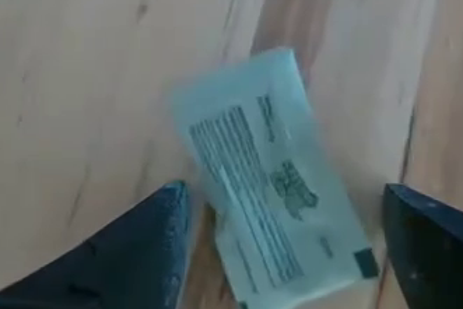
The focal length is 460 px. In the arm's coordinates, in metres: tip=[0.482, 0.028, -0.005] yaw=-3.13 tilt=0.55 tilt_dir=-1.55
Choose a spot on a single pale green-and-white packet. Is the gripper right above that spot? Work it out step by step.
Single pale green-and-white packet: pixel (273, 185)
Going straight down, the gripper lands at: (289, 200)
Error right in the image ≈ -0.004 m
Error up in the image ≈ 0.004 m
Image right, in the arm's axes = (cos(yaw), sin(yaw)) = (cos(-3.13), sin(-3.13)) = (-1.000, -0.012)
Image up, in the arm's axes = (-sin(yaw), cos(yaw)) = (0.012, -1.000)
Move = error right × image right + error up × image up = -0.004 × (-1.000, -0.012) + 0.004 × (0.012, -1.000) = (0.004, -0.004) m
Target = tip + move = (0.482, 0.028) + (0.004, -0.004) = (0.486, 0.024) m
Distance to move = √(0.004² + (-0.004)²) = 0.006 m
Lined up (within 0.02 m)? 0.006 < 0.02, so yes
